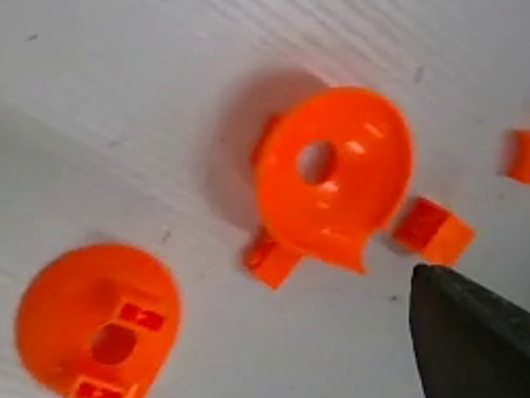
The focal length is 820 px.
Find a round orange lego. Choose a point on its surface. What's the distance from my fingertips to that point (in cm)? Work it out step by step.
Where the fingertips would meet: at (161, 284), depth: about 14.9 cm
Round orange lego: at (97, 317), depth: about 21.4 cm
Forward = object depth - fingertip depth = 21.4 - 14.9 = 6.5 cm
Right of the fingertips: about -1.9 cm
Down from the fingertips: about 1.6 cm
Straight-line distance = sqrt(forward^2 + right^2 + down^2) = sqrt(6.5^2 + (-1.9)^2 + 1.6^2) = 7.0 cm
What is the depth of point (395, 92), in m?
0.238
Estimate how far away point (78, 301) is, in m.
0.215
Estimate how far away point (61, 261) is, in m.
0.216
